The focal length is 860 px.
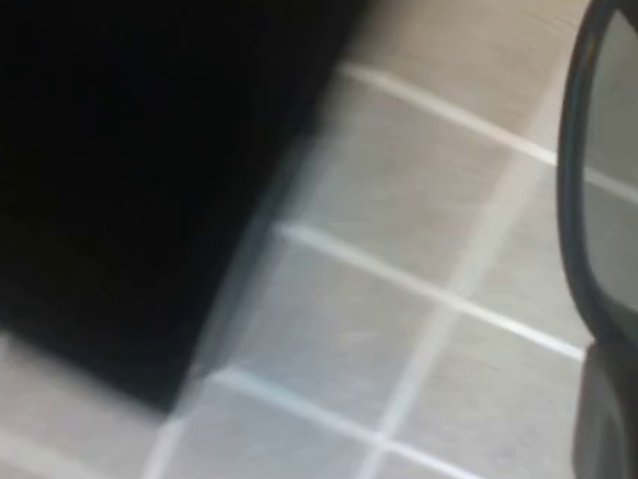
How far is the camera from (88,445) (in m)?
0.220

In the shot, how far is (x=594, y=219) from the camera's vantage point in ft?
0.662

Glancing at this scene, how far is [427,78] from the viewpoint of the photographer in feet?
0.657

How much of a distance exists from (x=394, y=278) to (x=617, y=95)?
0.066m

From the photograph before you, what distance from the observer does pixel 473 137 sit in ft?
0.663

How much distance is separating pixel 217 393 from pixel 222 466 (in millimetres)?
19

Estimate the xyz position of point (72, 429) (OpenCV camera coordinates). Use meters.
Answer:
(-0.062, 0.048, 0.220)

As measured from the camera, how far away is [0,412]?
22.1cm

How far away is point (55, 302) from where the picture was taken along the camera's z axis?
8.30 inches

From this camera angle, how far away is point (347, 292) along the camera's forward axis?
0.209m

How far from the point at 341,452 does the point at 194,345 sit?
0.045 metres

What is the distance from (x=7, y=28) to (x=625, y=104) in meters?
0.142

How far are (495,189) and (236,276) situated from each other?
6.5cm

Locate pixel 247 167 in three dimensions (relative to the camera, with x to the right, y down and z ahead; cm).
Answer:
(-1.7, -1.7, 20.2)

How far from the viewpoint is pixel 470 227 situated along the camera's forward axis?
0.671 feet

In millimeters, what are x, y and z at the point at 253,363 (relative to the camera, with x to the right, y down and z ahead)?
(-16, 31, 213)

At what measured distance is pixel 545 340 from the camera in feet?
0.678

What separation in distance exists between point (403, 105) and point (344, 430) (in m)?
0.081
